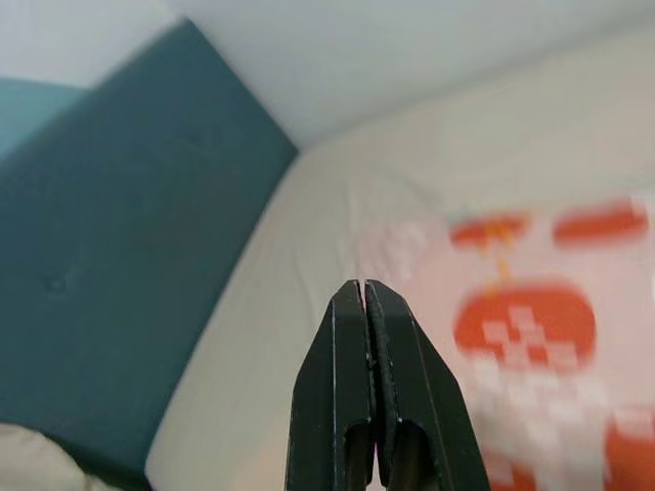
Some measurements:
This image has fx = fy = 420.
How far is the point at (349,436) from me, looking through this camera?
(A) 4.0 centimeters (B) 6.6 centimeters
(B) 6.6 centimeters
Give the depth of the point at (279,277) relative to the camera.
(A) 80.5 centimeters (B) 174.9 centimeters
(A) 80.5 centimeters
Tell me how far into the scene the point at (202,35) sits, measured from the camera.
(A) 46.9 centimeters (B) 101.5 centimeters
(B) 101.5 centimeters
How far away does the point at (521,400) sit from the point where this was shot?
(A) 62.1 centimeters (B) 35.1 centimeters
(B) 35.1 centimeters
